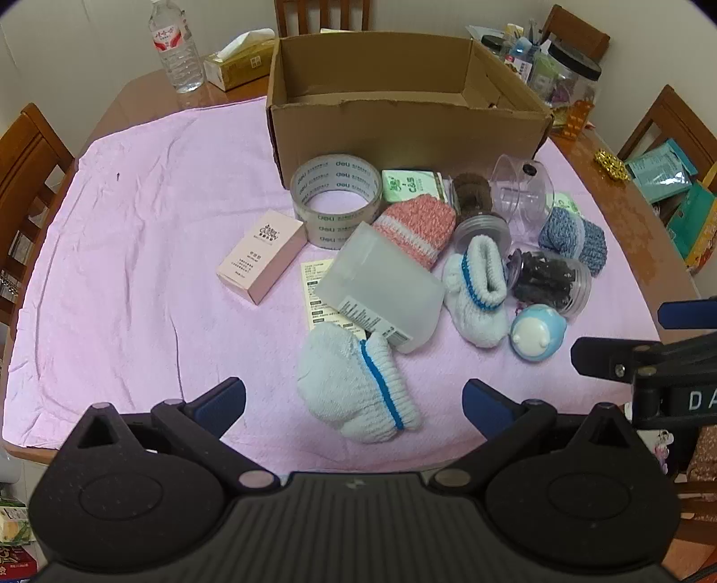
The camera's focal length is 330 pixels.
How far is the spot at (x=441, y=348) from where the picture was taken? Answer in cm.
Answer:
26cm
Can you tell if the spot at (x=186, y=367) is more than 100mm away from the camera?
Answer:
Yes
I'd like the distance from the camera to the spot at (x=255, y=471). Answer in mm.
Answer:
63mm
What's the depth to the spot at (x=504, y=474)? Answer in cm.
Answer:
6cm
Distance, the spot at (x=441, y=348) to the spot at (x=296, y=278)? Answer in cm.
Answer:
14cm
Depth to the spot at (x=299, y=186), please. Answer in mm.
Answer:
297mm
